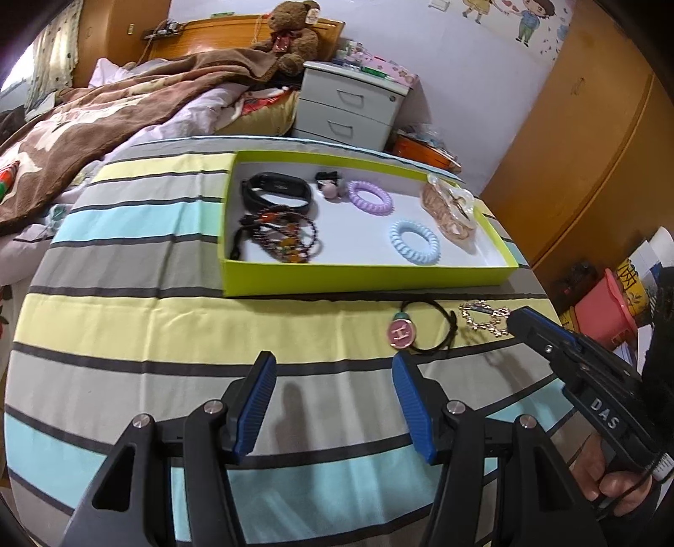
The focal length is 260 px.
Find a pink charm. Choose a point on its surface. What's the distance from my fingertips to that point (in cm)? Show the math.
Where the fingertips would meet: at (332, 357), depth ≈ 13.1 cm
Pink charm: at (401, 333), depth ≈ 16.8 cm
Ahead = object depth - fingertip depth = 16.8 - 13.1 = 3.7 cm
Right of the fingertips ≈ 4.6 cm
Down from the fingertips ≈ -0.5 cm
Distance = √(ahead² + right² + down²) = √(3.7² + 4.6² + (-0.5)²) = 5.9 cm
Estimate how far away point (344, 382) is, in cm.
14.7
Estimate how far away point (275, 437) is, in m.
0.118
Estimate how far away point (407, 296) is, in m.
0.199
